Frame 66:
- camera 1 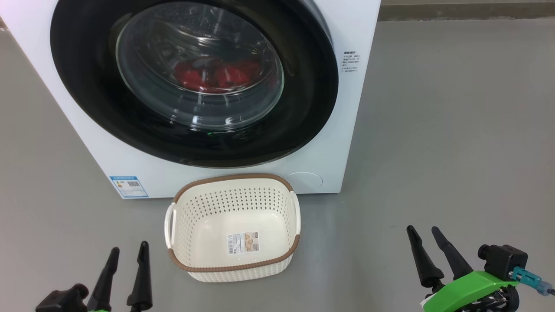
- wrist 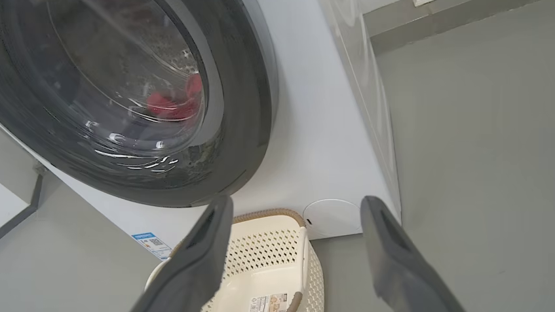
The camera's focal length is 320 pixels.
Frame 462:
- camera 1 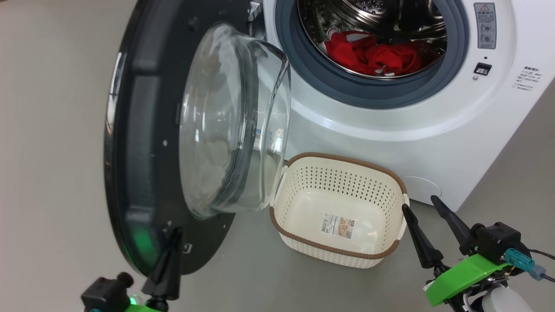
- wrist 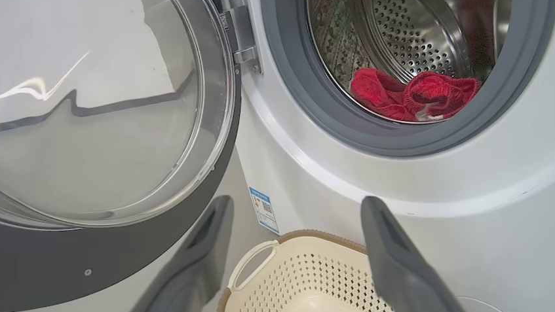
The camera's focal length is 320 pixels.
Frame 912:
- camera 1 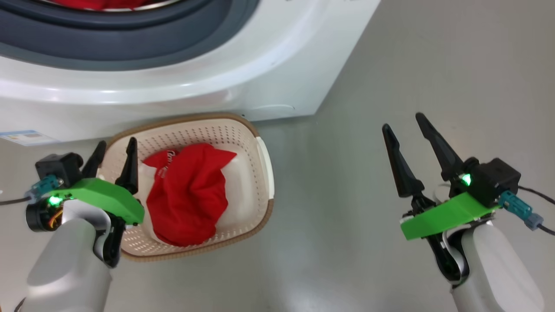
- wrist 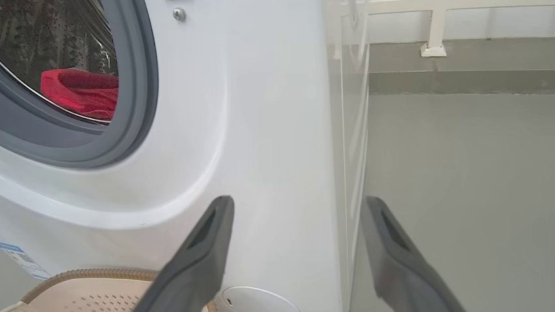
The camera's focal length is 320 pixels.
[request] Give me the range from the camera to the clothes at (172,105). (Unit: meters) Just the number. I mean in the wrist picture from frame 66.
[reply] 0.540
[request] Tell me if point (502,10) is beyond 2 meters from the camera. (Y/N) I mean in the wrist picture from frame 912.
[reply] N
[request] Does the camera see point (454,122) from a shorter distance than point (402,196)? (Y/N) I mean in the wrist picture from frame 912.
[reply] N
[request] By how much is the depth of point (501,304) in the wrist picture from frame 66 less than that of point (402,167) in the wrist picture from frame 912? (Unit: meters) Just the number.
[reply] 0.248
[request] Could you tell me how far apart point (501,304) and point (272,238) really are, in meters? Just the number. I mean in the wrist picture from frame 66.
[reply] 0.349
